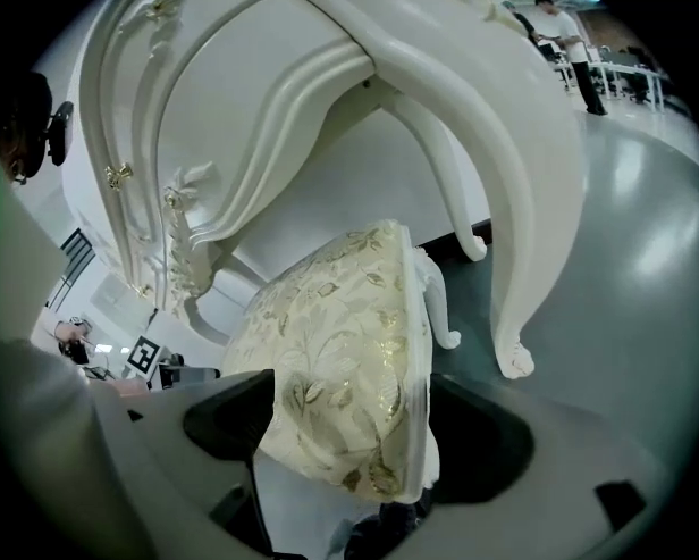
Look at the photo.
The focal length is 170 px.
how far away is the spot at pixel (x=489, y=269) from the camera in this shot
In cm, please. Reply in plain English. From the viewpoint of this photo, the spot at pixel (x=489, y=269) is 45.7 centimeters away.
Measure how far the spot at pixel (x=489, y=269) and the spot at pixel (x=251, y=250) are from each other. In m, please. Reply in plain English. Measured point to point, the spot at pixel (x=489, y=269) and the spot at pixel (x=251, y=250) are 0.947 meters apart.
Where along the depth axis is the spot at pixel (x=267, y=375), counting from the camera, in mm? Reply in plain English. The depth of the spot at pixel (x=267, y=375) is 70 millimeters.
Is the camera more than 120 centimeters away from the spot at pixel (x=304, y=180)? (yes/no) no
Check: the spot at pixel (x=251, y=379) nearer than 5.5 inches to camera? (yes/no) yes
